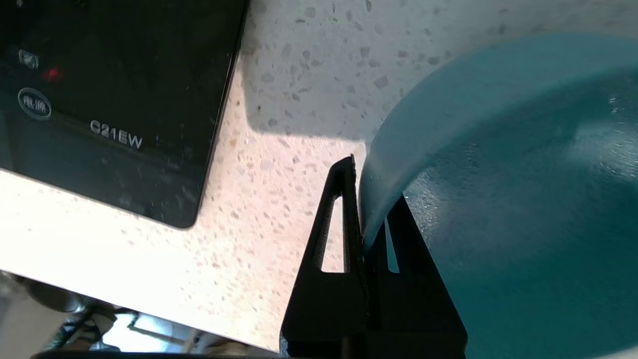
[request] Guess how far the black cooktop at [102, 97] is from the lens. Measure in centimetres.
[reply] Its depth is about 12.8 centimetres.
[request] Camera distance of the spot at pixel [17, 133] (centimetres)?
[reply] Looks like 14.0 centimetres.
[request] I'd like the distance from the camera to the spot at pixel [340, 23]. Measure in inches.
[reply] The camera is 4.3 inches from the spot at pixel [340, 23].
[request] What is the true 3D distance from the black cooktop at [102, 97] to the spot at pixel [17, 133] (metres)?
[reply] About 0.045 metres apart.
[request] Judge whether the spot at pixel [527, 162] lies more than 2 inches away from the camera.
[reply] yes
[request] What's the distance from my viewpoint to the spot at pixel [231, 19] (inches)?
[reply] Roughly 4.3 inches.
